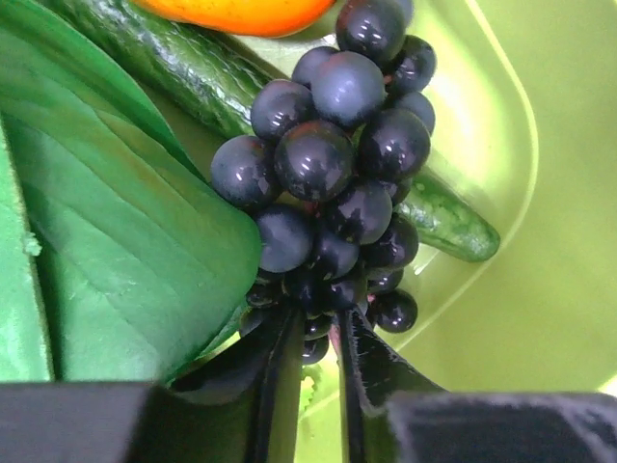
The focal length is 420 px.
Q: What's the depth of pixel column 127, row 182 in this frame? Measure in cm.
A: Depth: 8.3 cm.
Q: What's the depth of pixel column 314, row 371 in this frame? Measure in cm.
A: Depth: 20.0 cm.
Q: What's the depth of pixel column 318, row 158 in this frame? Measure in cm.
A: Depth: 9.2 cm.
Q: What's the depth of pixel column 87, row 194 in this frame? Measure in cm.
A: Depth: 7.8 cm.
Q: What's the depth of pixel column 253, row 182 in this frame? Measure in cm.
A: Depth: 10.2 cm.
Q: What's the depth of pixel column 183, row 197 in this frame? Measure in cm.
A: Depth: 9.0 cm.
